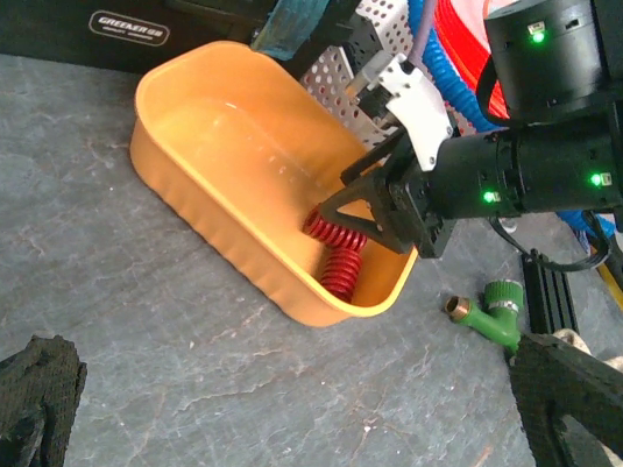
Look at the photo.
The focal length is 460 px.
> Given the point at <57, 46> and the point at <404, 5>, return the one farther from the camera.
The point at <404, 5>
> Which of the point at <59, 42> or the point at <261, 160> is the shorter distance from the camera?
The point at <59, 42>
> Find the depth of the point at <402, 225>.
12.9 inches
> Where along the depth axis is the point at <50, 465>, counting from the camera?
3.4 inches
> What's the range from the camera to the point at <588, 136>?
9.6 inches
